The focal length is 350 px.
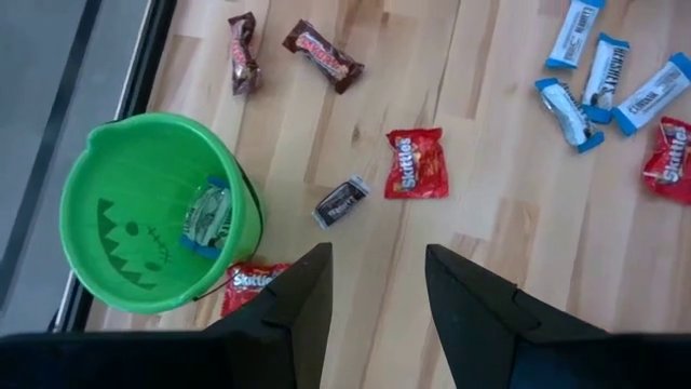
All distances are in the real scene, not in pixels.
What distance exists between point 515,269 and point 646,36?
0.289 meters

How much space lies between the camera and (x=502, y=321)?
0.063 metres

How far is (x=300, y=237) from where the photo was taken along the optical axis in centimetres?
40.6

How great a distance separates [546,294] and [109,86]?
168.7cm

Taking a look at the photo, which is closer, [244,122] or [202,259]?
[202,259]

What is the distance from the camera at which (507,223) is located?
1.235ft

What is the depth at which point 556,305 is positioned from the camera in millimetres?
362

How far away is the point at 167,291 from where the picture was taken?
0.310 m

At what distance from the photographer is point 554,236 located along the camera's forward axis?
36.9 centimetres

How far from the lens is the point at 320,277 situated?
3.17 inches

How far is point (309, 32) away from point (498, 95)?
0.226 meters

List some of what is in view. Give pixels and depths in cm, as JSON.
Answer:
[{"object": "green bucket", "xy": [120, 174], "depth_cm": 33.4}]

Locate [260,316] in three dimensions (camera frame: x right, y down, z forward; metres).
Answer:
(-0.016, 0.021, 0.062)

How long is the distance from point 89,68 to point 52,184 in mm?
503

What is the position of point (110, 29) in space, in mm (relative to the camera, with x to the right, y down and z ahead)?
(-996, -703, 1448)

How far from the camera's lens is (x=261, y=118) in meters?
0.426

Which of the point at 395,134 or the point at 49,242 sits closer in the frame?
the point at 395,134

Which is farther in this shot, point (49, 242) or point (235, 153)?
point (49, 242)
